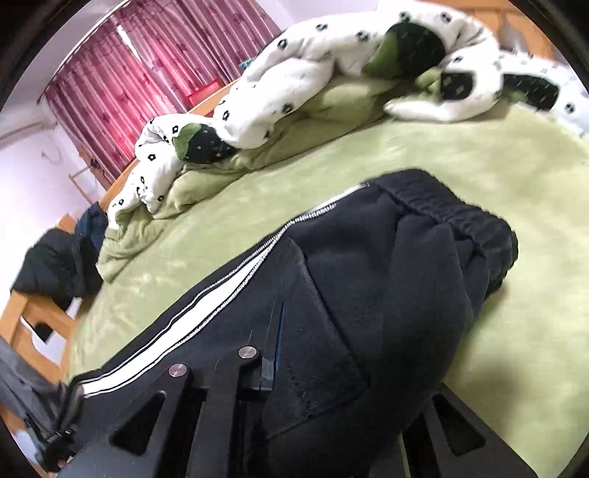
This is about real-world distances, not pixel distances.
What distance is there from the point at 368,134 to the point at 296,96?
164 millimetres

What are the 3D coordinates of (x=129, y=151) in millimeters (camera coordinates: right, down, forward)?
(-1702, -1000, 1649)

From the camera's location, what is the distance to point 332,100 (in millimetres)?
390

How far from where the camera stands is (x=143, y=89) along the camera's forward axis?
1.35m

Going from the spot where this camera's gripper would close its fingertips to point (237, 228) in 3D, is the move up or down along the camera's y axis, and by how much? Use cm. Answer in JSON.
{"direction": "up", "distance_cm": 7.5}

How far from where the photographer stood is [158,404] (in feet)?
0.17

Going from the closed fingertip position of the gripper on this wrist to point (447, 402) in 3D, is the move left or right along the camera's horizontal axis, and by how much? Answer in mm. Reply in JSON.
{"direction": "right", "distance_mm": 48}

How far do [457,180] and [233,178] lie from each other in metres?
0.51

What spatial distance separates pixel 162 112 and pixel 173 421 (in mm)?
2419

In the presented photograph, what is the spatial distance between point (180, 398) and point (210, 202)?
1.872 feet

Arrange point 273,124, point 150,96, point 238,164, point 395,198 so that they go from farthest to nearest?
point 150,96
point 238,164
point 273,124
point 395,198

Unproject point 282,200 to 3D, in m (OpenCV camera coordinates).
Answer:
(-0.028, -0.085, 0.376)

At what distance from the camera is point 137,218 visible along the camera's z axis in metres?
0.59

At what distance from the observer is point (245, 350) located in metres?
0.08

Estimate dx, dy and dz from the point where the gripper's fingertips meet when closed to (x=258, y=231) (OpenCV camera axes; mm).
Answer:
(-63, -67, 216)

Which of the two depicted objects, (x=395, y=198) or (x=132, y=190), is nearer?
(x=395, y=198)

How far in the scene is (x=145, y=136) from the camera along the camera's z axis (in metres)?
0.52

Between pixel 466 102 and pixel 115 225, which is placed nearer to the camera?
pixel 466 102

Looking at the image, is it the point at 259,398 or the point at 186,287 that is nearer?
the point at 259,398

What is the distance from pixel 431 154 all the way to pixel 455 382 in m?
0.30

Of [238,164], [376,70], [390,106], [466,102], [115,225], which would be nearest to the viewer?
[466,102]

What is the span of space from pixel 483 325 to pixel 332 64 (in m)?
0.51

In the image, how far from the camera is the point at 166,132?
0.51 metres

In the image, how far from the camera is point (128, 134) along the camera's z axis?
1.55m

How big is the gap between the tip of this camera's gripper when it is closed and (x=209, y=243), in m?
0.32

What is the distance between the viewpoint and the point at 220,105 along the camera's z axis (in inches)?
19.47

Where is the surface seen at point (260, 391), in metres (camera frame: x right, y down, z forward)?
(-0.013, 0.049, 0.067)
